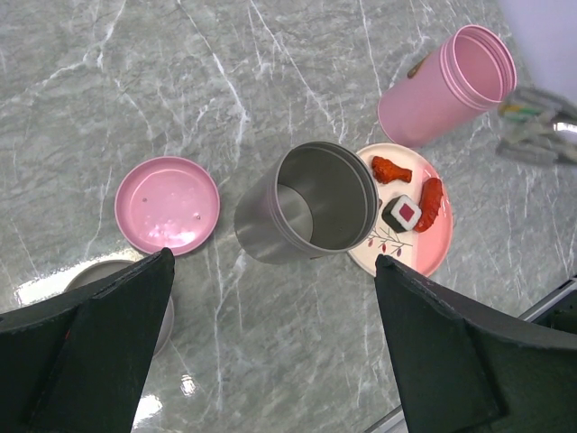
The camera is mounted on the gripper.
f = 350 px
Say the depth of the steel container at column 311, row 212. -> about 470 millimetres
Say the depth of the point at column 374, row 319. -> about 487 millimetres
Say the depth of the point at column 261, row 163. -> about 469 millimetres
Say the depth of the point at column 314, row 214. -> about 466 millimetres
